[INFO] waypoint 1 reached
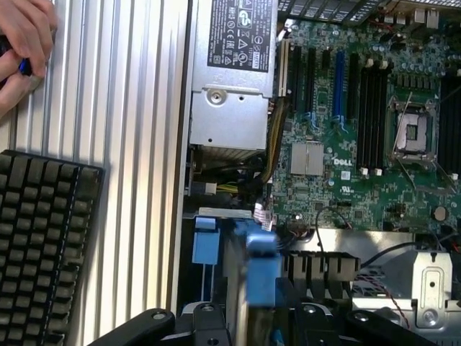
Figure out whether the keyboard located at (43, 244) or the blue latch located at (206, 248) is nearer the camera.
The blue latch is the nearer one.

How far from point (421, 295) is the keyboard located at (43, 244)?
approx 440 mm

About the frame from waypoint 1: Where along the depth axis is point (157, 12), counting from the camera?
384 mm, roughly.

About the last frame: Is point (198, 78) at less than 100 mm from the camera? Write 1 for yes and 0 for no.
0

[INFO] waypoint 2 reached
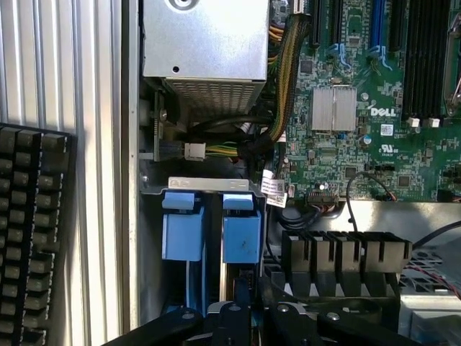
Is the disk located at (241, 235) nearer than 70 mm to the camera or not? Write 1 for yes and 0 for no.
0

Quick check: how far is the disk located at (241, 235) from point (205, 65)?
Estimated: 91 mm.

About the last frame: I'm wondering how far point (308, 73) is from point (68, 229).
Close to 305 mm.

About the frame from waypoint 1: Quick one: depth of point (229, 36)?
227 mm or so.

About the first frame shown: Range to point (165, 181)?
The depth is 389 mm.

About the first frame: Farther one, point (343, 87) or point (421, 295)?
Point (343, 87) lies farther out.

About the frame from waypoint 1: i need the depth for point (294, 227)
375 mm or so.

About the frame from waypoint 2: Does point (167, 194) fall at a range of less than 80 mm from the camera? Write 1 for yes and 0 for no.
0

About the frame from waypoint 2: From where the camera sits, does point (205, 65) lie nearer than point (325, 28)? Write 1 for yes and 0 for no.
1

